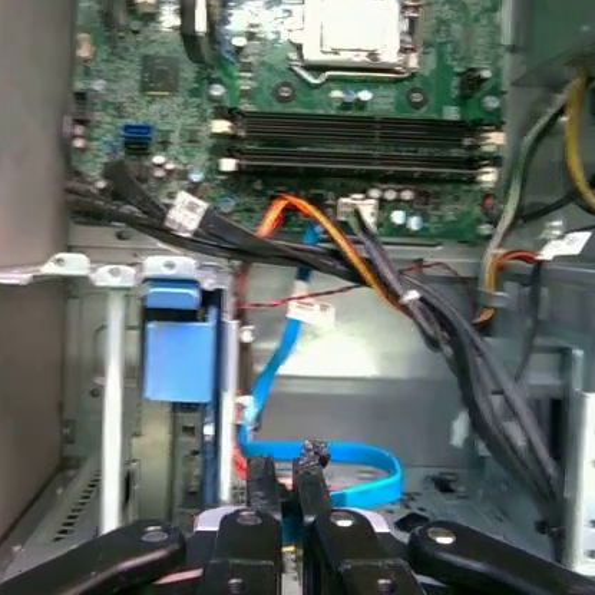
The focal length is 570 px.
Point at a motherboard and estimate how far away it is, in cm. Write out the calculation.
Position in the image: (310, 53)
Edges: (77, 56), (501, 76)
Span in pixels = sqrt((501 - 77)**2 + (76 - 56)**2) = 424 px
Actual span ~ 24.1 cm
Distance from the camera = focal length * actual span / span in pixels = 570 * 24.1 / 424 = 32.4 cm
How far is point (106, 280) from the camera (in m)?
0.18
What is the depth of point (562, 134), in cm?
32.6
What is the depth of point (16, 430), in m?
0.26
